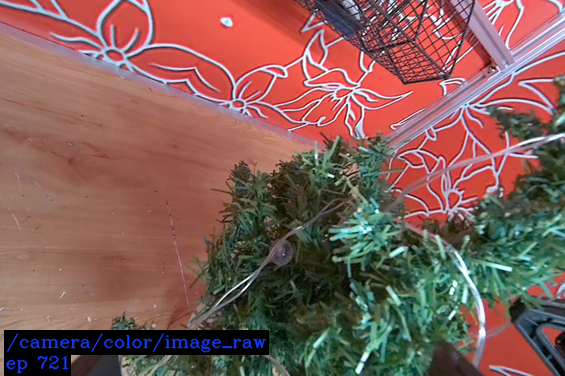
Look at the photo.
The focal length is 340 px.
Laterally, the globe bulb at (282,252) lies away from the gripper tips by 0.4 centimeters right.
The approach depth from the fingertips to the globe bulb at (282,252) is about 9.7 centimeters.
